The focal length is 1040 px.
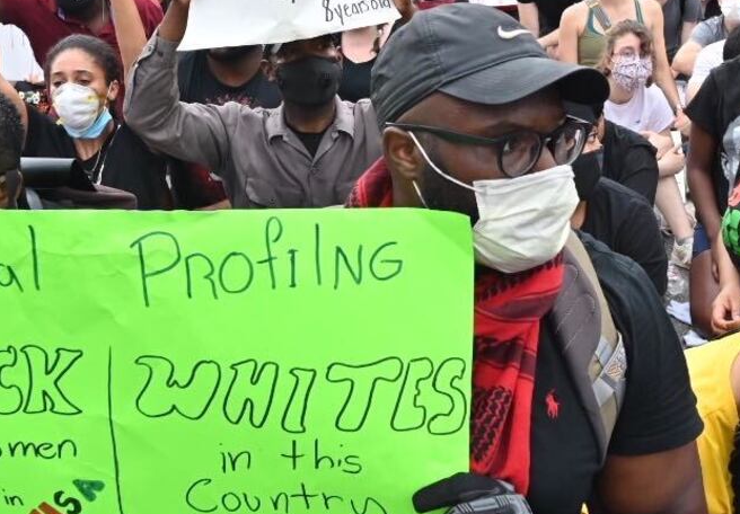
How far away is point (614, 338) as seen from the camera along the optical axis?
1624 mm

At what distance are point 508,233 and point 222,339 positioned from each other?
471 millimetres

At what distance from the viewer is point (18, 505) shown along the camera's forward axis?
5.70 ft

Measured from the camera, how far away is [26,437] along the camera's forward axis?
1.71 meters

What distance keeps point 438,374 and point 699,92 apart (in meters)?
2.99

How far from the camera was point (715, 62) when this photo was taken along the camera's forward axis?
17.2 ft

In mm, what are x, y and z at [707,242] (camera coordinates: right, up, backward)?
(1308, 60, -4069)

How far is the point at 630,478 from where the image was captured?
1.69m

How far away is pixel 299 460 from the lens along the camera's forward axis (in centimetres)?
165

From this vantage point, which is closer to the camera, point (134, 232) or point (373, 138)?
point (134, 232)

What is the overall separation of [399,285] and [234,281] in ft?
0.86

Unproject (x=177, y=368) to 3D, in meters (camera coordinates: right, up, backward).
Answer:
(-0.30, -0.17, -1.64)

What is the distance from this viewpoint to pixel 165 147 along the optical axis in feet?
10.4

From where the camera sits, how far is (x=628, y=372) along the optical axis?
164cm

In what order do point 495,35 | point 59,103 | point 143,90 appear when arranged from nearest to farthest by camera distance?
point 495,35 → point 143,90 → point 59,103

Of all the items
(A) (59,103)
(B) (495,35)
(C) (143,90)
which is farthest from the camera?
(A) (59,103)

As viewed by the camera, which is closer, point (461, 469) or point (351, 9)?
point (461, 469)

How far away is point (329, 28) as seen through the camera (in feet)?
9.87

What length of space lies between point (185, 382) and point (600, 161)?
2071 millimetres

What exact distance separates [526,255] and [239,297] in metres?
0.44

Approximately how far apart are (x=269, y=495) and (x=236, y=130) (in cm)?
178

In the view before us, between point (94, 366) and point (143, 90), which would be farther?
point (143, 90)

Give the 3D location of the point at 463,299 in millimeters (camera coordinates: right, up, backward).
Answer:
(136, -60, -1541)
